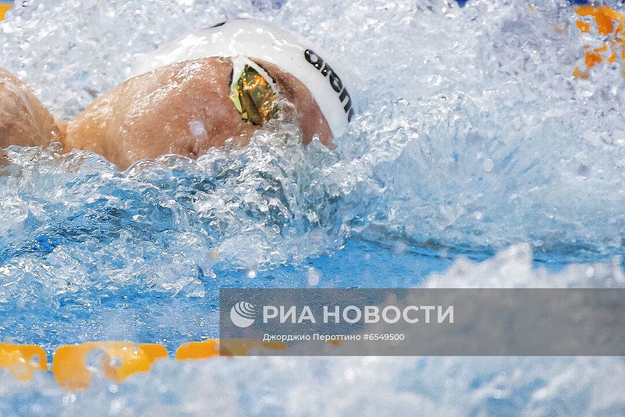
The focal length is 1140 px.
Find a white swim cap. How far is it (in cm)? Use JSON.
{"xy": [264, 51], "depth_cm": 119.0}
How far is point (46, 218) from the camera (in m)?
1.102
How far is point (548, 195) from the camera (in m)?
1.230
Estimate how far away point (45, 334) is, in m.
0.988
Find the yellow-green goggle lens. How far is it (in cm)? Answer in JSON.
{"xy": [253, 97], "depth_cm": 113.0}
